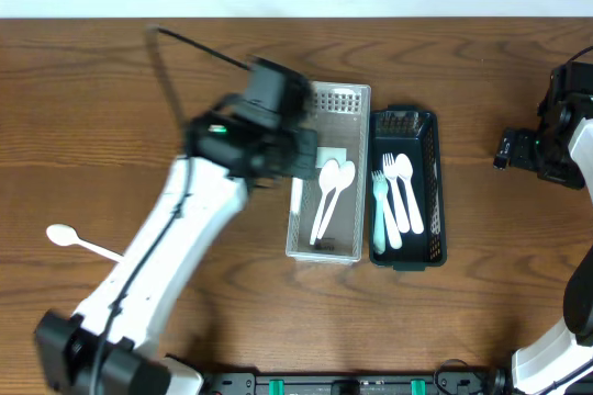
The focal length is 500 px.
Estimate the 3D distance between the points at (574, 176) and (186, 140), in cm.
59.8
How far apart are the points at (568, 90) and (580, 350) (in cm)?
34.6
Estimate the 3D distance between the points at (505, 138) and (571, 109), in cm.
19.9
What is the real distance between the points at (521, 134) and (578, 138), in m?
0.204
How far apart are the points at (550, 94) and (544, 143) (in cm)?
6.9
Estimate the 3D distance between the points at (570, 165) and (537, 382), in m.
0.338
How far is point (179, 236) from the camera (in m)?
0.440
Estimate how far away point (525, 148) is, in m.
0.789
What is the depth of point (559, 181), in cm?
78.2
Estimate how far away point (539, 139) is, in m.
0.736
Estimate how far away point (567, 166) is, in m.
0.776
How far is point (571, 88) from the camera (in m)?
0.673
